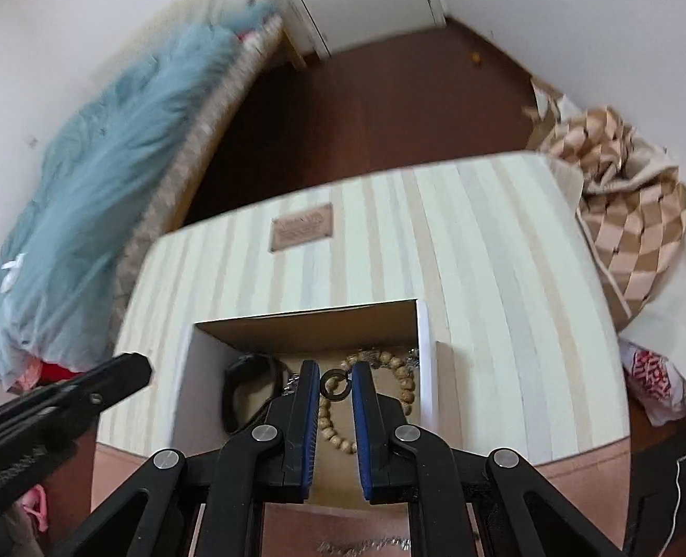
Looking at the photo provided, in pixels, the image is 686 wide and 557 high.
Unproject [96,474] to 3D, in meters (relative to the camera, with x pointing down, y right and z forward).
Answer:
(0.260, -0.330, 0.273)

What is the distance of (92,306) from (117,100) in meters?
1.66

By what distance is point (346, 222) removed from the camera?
32.7 cm

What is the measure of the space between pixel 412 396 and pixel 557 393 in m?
0.11

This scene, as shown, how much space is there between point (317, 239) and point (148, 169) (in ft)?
1.49

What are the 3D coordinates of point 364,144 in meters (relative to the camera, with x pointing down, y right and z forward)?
(-0.503, 0.084, 1.134)

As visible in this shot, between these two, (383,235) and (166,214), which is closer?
(383,235)

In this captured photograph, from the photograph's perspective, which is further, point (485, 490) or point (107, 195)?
point (107, 195)

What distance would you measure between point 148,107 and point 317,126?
2.743ft

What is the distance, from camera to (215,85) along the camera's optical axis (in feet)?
2.75

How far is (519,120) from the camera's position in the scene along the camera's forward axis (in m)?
0.94

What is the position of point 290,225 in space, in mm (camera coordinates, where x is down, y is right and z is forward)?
(-59, -59, 354)

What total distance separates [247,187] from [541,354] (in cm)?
126.3

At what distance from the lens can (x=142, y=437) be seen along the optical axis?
281 millimetres

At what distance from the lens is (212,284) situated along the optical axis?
35.5 cm

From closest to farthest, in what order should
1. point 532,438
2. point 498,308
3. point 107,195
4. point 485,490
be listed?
point 485,490 < point 532,438 < point 498,308 < point 107,195

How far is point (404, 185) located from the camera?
325mm

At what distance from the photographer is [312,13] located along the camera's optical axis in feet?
5.20

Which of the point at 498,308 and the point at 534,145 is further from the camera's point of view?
the point at 534,145

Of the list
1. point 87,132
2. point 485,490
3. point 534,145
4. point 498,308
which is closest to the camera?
point 485,490

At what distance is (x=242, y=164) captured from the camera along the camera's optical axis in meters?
1.38

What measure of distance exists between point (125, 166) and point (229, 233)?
0.33 metres

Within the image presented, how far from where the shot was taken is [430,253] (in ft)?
0.90
